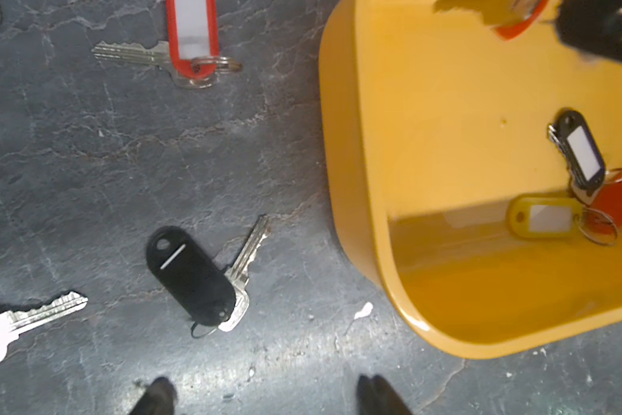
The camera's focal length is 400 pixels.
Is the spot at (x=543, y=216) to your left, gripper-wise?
No
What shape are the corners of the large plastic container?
The container's corners are rounded.
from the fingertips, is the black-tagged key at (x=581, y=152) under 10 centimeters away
No
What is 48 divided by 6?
48 divided by 6 is 8.
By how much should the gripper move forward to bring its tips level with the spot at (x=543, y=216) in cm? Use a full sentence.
The approach-axis offset between the TCP and the spot at (x=543, y=216) is 13.2 centimeters.
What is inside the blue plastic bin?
The bin is yellow-orange; it holds tagged keys.
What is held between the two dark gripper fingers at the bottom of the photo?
Nothing; the fingers are apart.
